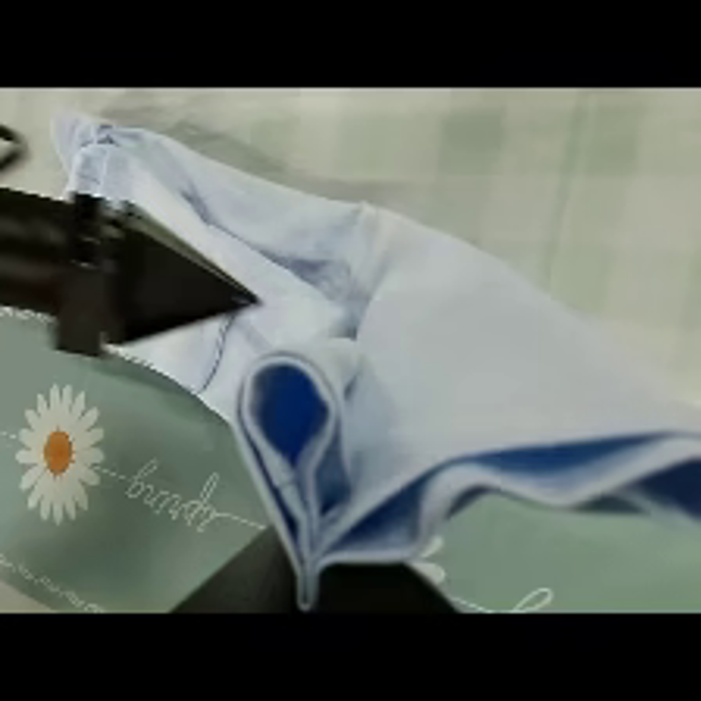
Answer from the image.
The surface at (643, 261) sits 37.9 centimeters from the camera.
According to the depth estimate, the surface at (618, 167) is 39.0 centimeters from the camera.
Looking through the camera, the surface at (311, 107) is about 50.4 centimeters away.
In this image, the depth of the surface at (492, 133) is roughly 43.0 centimeters.
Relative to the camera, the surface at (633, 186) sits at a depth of 38.5 centimeters.
